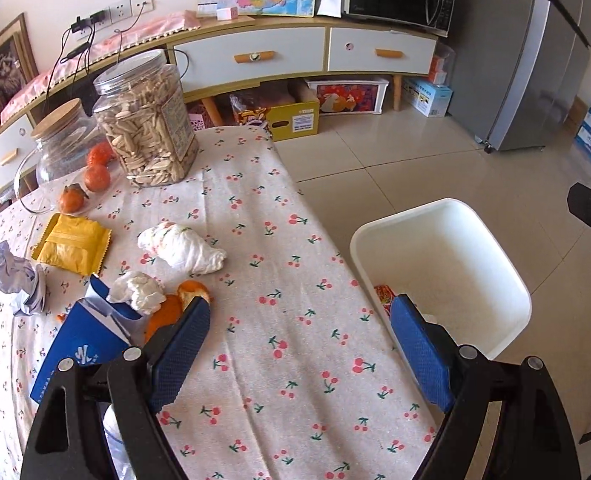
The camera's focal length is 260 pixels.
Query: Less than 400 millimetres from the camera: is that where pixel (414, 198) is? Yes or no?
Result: no
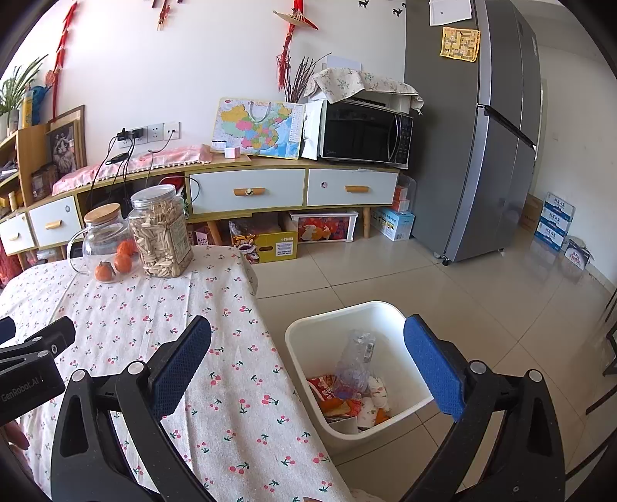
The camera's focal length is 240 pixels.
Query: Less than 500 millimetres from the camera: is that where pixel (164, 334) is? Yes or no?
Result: yes
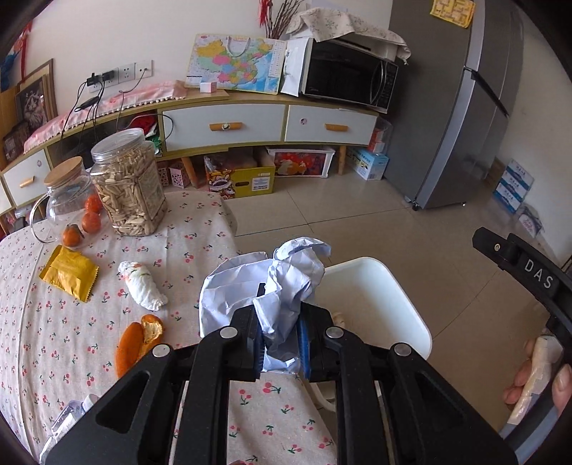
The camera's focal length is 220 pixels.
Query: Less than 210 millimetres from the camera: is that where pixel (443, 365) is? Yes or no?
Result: no
